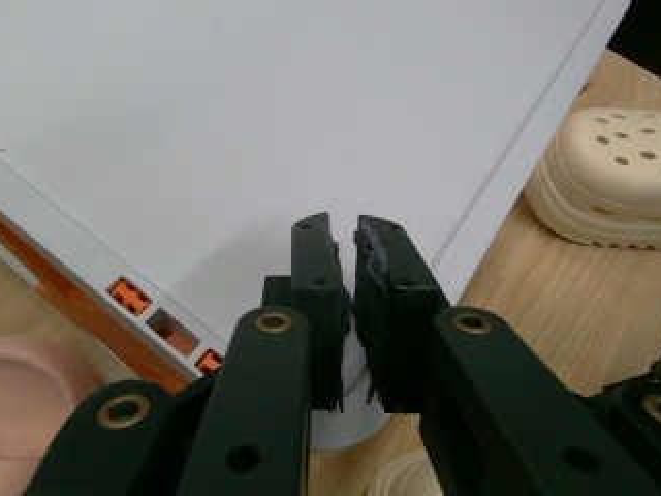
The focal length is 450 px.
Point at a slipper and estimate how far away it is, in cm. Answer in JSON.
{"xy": [633, 187], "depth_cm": 30.0}
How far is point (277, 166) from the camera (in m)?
0.125
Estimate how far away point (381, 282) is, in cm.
8.3
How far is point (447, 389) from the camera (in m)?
0.074
